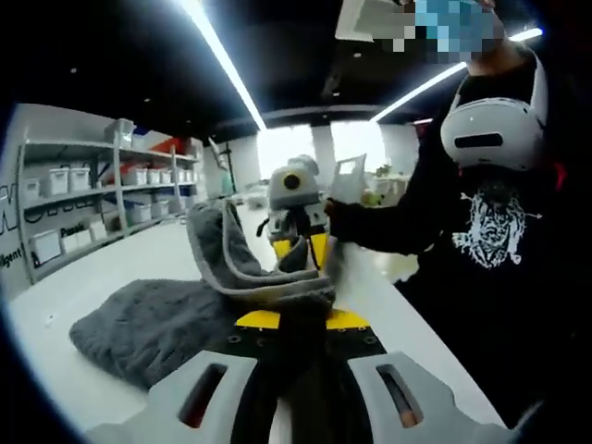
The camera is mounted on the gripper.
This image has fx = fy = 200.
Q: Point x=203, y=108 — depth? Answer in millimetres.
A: 3209 millimetres
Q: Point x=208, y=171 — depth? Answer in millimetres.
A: 5390 millimetres
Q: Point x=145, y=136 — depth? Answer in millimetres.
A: 2775 millimetres
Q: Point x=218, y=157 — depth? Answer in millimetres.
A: 1927 millimetres
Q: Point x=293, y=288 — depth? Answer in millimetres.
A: 111 millimetres
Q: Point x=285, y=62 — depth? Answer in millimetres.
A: 2373 millimetres
